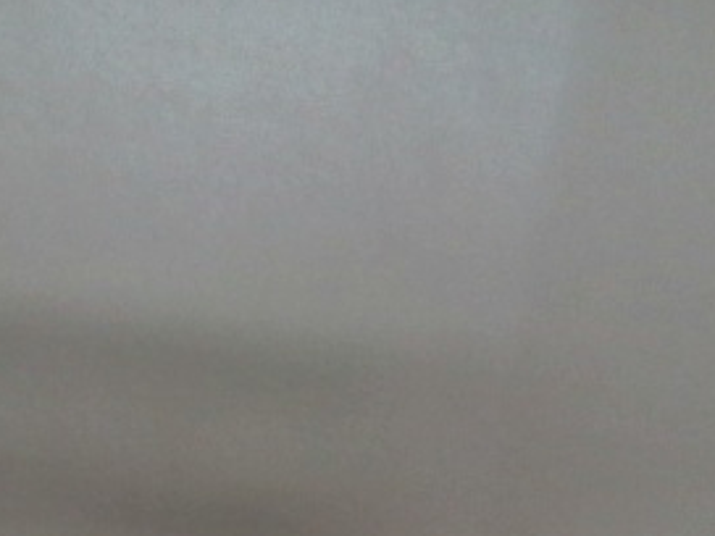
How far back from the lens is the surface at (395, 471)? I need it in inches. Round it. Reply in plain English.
Seen from the camera, the surface at (395, 471) lies at a depth of 22 inches.
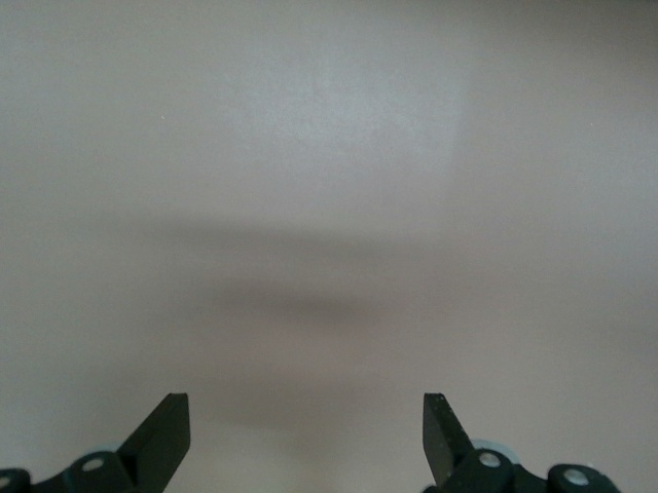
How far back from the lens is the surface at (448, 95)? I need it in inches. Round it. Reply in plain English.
Seen from the camera, the surface at (448, 95) lies at a depth of 20 inches.
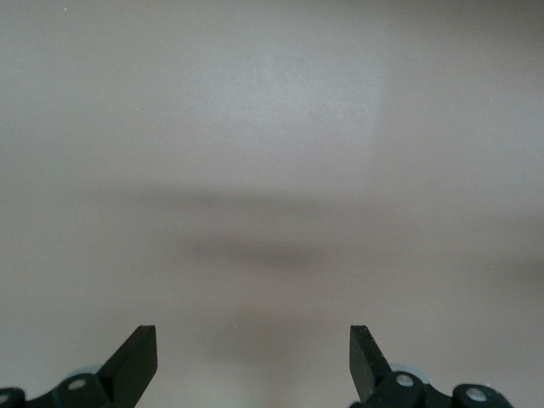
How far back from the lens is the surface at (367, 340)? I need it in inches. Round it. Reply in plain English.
Seen from the camera, the surface at (367, 340) lies at a depth of 5 inches.
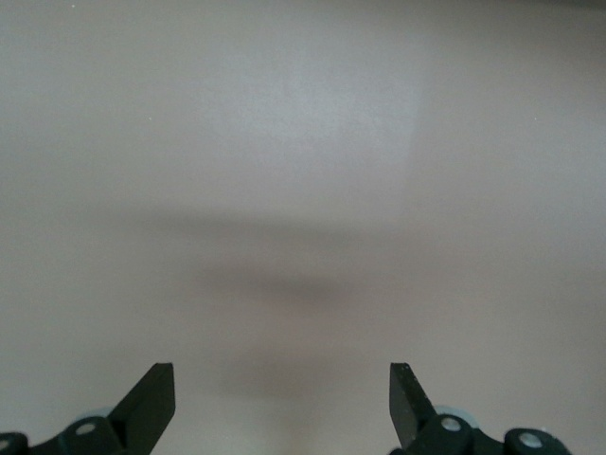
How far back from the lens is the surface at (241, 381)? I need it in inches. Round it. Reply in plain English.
Seen from the camera, the surface at (241, 381) lies at a depth of 24 inches.
